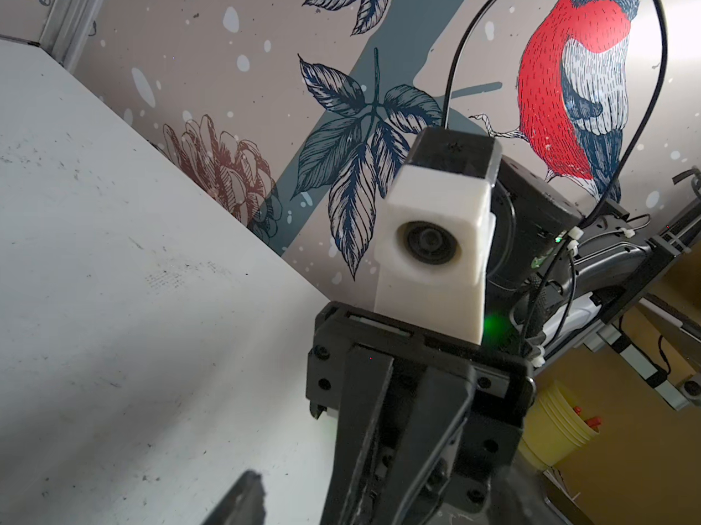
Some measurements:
[INFO] the surface at (x=120, y=460) camera depth (inches): 11.7
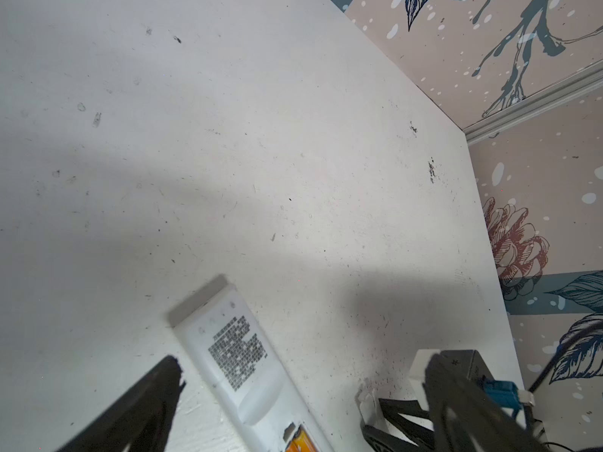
[INFO] the surface at (x=387, y=317) camera depth (inches): 13.0
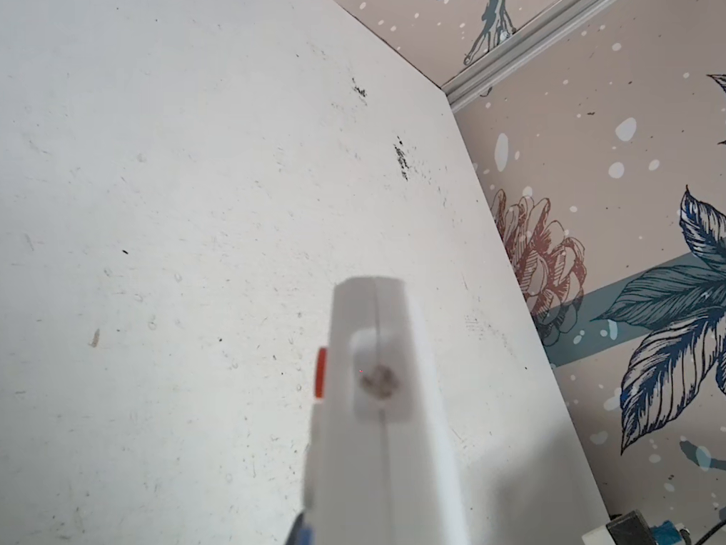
[INFO] the surface at (x=622, y=421) camera depth (inches): 29.0
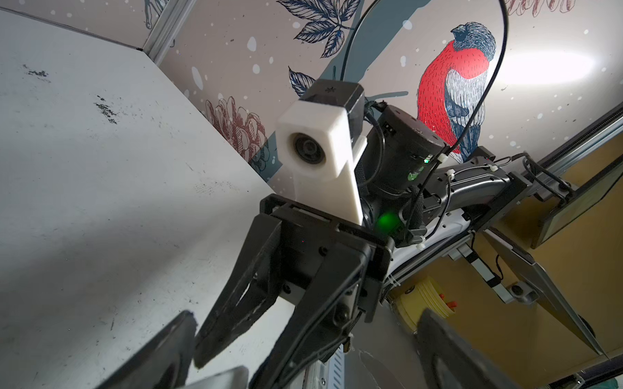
[INFO] the surface at (x=206, y=79) camera depth (inches): 27.6
